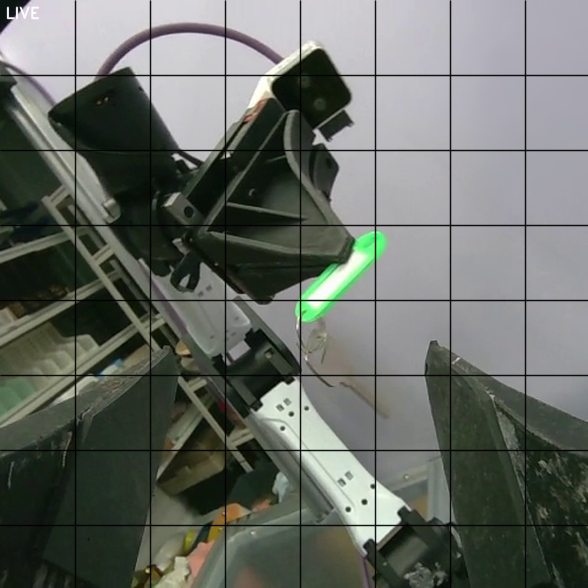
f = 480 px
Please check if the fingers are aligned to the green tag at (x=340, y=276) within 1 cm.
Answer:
Nope.
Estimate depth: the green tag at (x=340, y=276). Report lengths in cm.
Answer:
19.7 cm or so.
